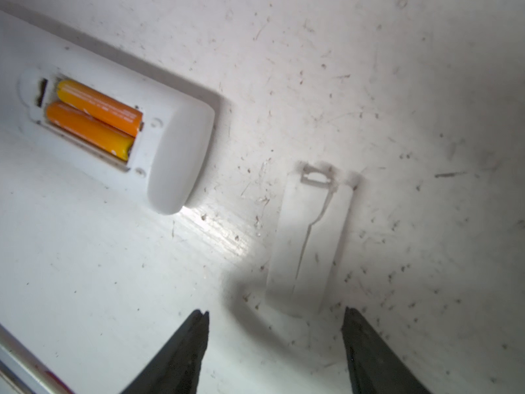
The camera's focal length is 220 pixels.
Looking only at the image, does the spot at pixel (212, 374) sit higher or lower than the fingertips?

Lower.

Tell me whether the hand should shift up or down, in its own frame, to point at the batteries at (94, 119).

Up.

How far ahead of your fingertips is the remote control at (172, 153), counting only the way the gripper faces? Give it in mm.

26 mm.

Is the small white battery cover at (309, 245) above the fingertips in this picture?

Yes.

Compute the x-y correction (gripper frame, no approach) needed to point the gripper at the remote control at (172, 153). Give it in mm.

41 mm to the left / 60 mm up.

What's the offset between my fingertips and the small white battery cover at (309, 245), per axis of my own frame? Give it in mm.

17 mm to the right / 22 mm up / 18 mm forward.

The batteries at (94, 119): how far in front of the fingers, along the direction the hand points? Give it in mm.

40 mm.

